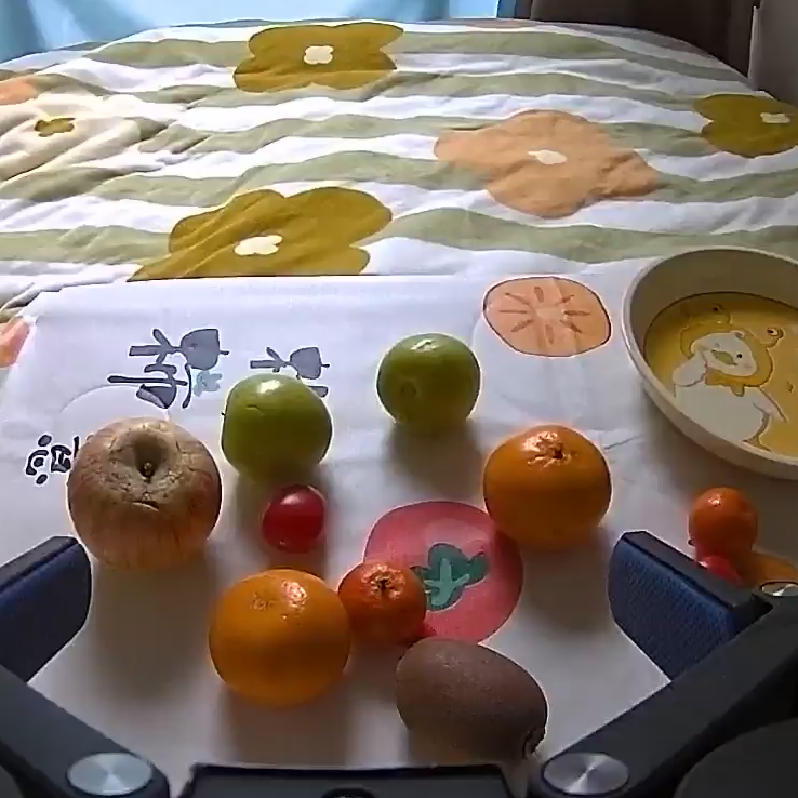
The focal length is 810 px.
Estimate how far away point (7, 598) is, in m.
0.114
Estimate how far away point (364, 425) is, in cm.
43.6
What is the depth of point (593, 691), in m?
0.316
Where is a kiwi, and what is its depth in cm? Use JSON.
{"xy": [471, 694], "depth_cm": 28.4}
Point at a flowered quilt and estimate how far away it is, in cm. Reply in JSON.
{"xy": [255, 151], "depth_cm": 105.2}
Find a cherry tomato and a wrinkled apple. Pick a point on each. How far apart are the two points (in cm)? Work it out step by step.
Cherry tomato: at (295, 516), depth ≈ 36.8 cm
Wrinkled apple: at (144, 494), depth ≈ 33.2 cm
Difference across the image ≈ 6.4 cm
Depth difference = 36.8 − 33.2 = 3.6 cm
Distance = √(difference across the image² + depth difference²) = √(6.4² + 3.6²) = 7.3 cm
